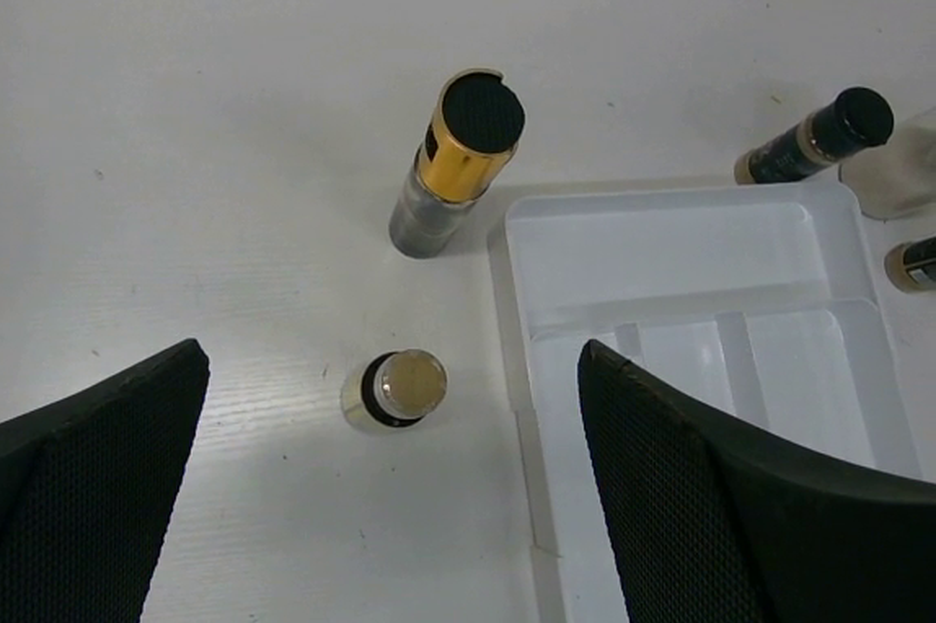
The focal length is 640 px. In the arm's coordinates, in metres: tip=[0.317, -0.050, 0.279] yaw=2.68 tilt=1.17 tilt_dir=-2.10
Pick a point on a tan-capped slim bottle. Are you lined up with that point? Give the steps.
Tan-capped slim bottle: pixel (401, 388)
Going straight down, the gripper lands at: (331, 417)
Gap right in the image ≈ 0.022 m
Gap up in the image ≈ 0.003 m
Image right, in the arm's axes = (cos(yaw), sin(yaw)) = (cos(2.68), sin(2.68)) = (-0.895, 0.445)
Image up, in the arm's axes = (-sin(yaw), cos(yaw)) = (-0.445, -0.895)
Move = gap right · image right + gap up · image up = 0.022 · (-0.895, 0.445) + 0.003 · (-0.445, -0.895) = (-0.021, 0.007) m
New position = tip + move = (0.317, -0.050) + (-0.021, 0.007) = (0.296, -0.043) m
Length of the move = √((-0.021)² + 0.007²) = 0.022 m
Lined up (within 0.02 m)? 0.022 ≥ 0.02, so no
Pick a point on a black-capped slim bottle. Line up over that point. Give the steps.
Black-capped slim bottle: pixel (457, 165)
Going straight down, the gripper lands at: (331, 417)
Gap right in the image ≈ 0.044 m
Gap up in the image ≈ 0.104 m
Image right, in the arm's axes = (cos(yaw), sin(yaw)) = (cos(2.68), sin(2.68)) = (-0.895, 0.445)
Image up, in the arm's axes = (-sin(yaw), cos(yaw)) = (-0.445, -0.895)
Move = gap right · image right + gap up · image up = 0.044 · (-0.895, 0.445) + 0.104 · (-0.445, -0.895) = (-0.086, -0.073) m
New position = tip + move = (0.317, -0.050) + (-0.086, -0.073) = (0.231, -0.123) m
Length of the move = √((-0.086)² + (-0.073)²) = 0.113 m
Lined up before the move (within 0.02 m)? 0.113 ≥ 0.02, so no
